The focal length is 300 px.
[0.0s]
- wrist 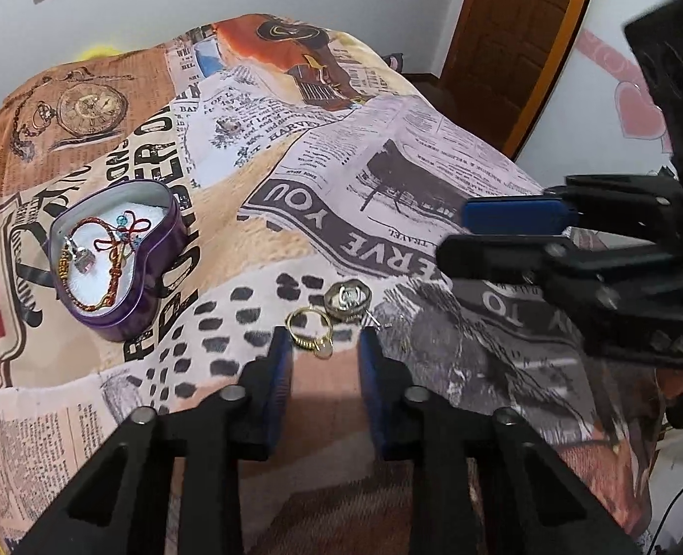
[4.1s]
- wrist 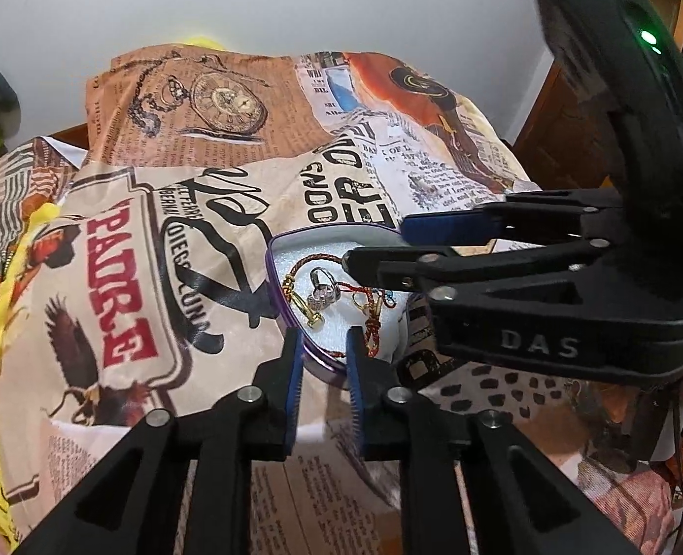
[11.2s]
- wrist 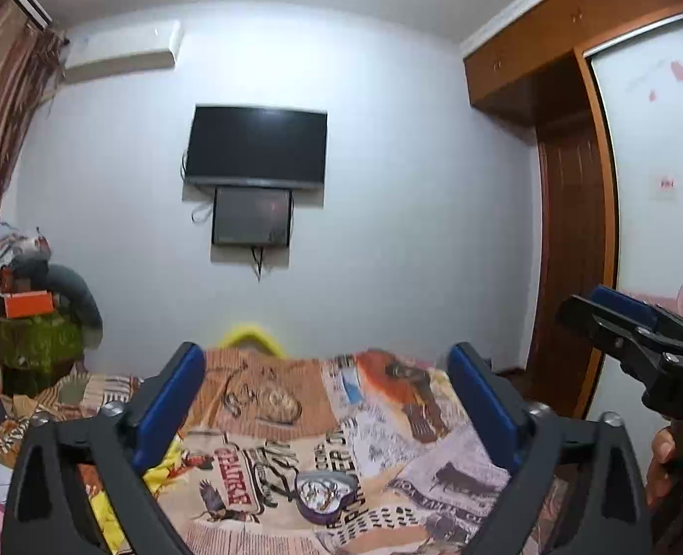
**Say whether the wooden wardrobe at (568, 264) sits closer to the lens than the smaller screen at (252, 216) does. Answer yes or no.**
no

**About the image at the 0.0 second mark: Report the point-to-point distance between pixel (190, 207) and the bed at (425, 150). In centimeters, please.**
21.6 cm

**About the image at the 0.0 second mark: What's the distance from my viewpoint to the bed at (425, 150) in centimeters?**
26.7 cm

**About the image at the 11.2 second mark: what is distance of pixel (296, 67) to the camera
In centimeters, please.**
147.7 cm

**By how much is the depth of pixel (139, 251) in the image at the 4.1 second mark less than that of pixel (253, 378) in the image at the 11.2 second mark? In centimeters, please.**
60.1 cm

